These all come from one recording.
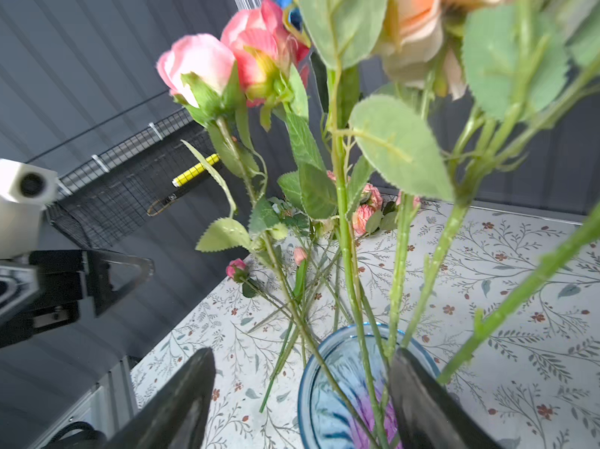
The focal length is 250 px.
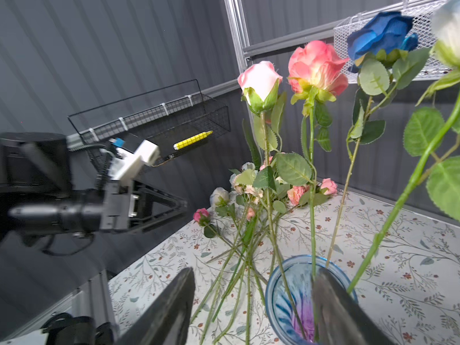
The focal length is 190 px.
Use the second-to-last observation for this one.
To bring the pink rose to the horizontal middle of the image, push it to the right.
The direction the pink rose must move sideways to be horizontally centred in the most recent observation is left.
